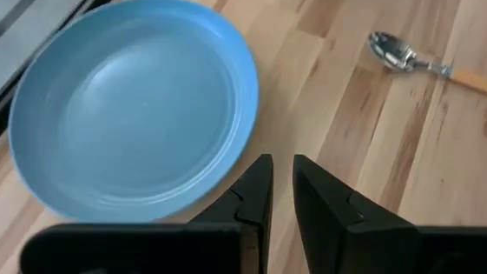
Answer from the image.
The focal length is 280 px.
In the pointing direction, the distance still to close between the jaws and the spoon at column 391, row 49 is two hundred twenty-four millimetres.
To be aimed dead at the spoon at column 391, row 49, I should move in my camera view up.
